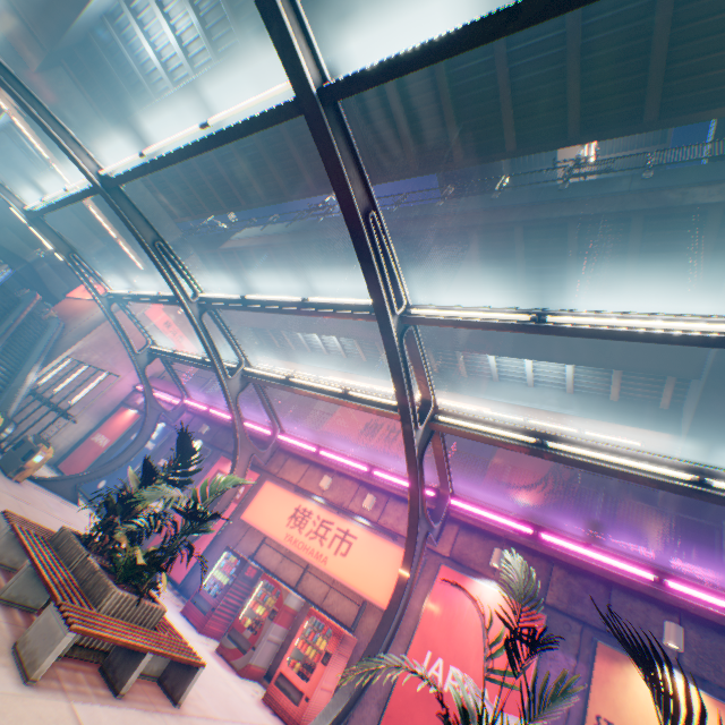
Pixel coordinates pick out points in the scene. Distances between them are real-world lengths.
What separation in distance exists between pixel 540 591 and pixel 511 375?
11859 millimetres

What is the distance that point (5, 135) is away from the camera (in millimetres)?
27281

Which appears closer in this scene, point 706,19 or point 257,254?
point 706,19

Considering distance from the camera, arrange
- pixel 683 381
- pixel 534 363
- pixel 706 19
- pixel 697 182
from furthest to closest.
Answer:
pixel 534 363
pixel 683 381
pixel 697 182
pixel 706 19

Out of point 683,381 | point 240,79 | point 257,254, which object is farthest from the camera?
point 257,254

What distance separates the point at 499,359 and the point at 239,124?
16.2m

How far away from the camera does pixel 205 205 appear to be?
848 inches

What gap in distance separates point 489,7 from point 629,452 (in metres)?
10.1

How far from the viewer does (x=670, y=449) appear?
15.2m

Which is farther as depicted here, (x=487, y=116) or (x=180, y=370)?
(x=180, y=370)

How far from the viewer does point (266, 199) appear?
18703mm

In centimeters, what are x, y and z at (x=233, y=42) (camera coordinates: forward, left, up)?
(1353, 480, 1195)

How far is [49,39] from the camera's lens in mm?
16078

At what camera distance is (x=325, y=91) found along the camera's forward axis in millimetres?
4410

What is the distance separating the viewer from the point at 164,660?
616 cm

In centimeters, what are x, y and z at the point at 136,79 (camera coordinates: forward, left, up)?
(1739, 1084, 1356)

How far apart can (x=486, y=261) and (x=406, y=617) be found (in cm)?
1283

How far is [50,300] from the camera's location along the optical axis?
160ft

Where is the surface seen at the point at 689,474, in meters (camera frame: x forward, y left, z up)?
(5.90, -5.32, -1.82)

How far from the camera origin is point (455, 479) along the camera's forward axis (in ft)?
37.7

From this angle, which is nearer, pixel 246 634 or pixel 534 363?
pixel 246 634

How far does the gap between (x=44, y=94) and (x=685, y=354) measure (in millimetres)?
30822

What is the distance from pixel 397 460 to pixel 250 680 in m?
7.06
